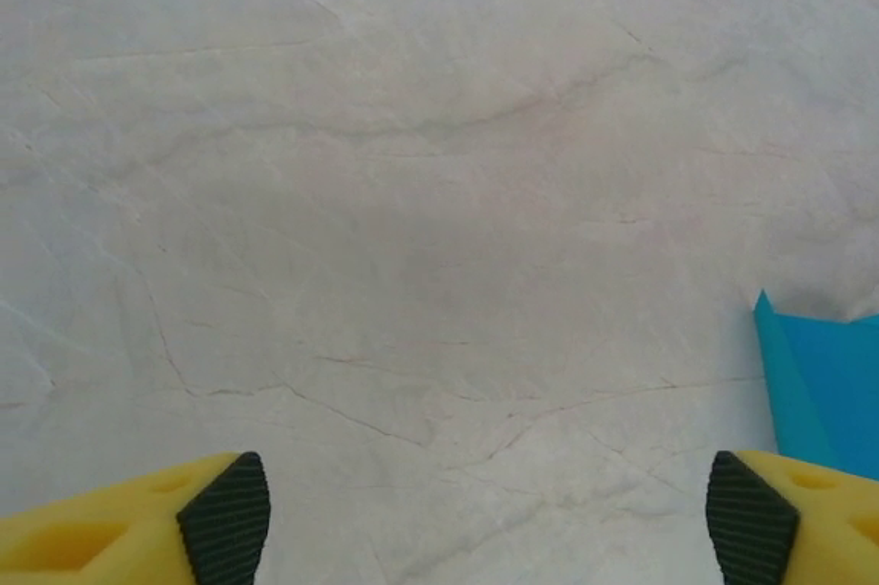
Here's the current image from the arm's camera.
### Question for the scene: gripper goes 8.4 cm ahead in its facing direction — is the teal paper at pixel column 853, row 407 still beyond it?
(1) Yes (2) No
(1) Yes

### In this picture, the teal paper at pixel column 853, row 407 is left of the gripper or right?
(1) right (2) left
(1) right

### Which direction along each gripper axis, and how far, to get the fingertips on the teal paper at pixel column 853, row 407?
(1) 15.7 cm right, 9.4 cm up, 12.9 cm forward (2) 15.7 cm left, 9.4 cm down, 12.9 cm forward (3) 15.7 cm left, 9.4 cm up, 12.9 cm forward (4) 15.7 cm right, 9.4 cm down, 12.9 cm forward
(4) 15.7 cm right, 9.4 cm down, 12.9 cm forward

